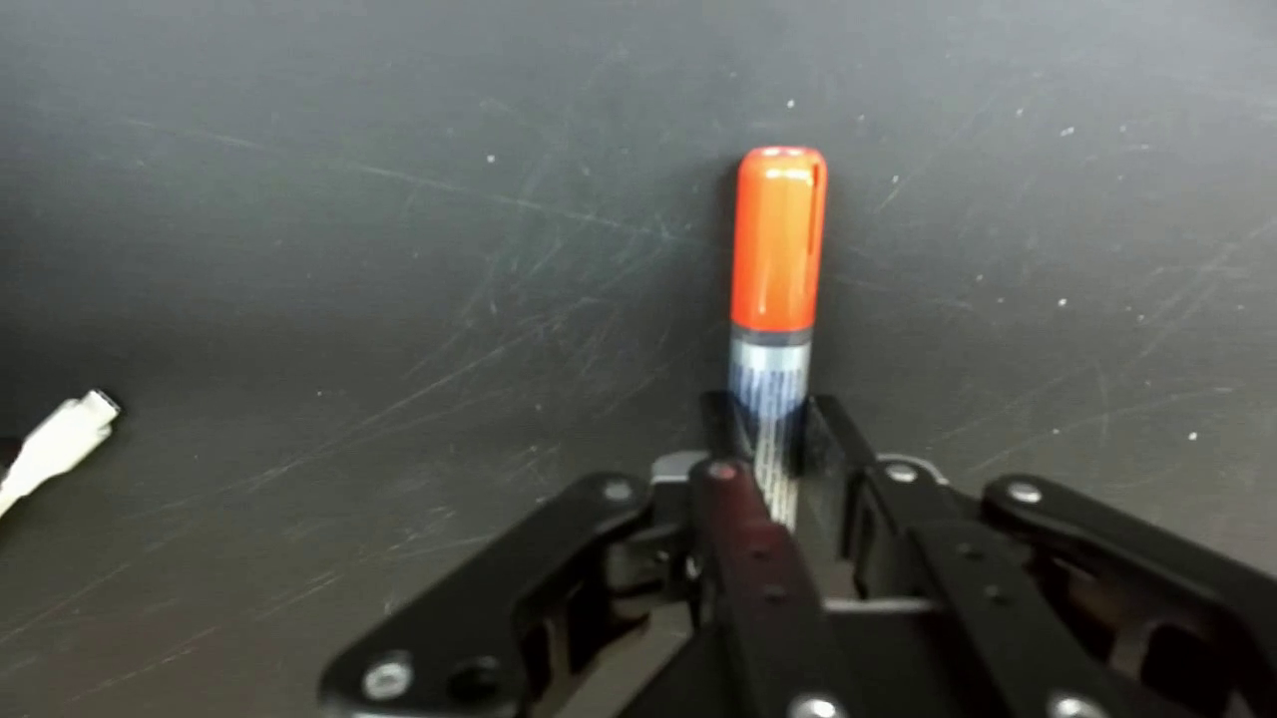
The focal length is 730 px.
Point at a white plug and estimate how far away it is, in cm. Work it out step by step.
Pixel: (61, 444)
Endpoints: (33, 430), (68, 470)
Apparent size = √((68 - 33)² + (470 - 430)²) = 53 px
Actual size ≈ 1.2 cm
Depth = focal length · actual size / apparent size = 730 · 1.2 / 53 = 16.5 cm
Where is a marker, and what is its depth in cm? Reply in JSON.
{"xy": [769, 344], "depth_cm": 16.0}
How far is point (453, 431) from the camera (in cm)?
18.5
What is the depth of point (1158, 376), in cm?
18.3
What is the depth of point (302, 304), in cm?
17.2
